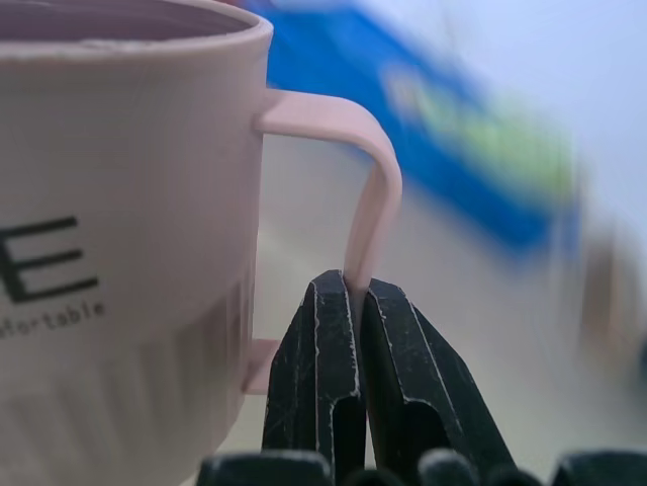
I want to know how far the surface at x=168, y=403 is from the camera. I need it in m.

0.086 m

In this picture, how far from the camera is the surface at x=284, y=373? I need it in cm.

6.4 cm

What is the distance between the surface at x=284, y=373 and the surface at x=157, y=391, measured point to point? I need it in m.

0.035 m

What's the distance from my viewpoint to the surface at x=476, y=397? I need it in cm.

6.0 cm

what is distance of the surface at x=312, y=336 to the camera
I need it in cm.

6.9 cm

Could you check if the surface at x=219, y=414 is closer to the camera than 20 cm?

Yes

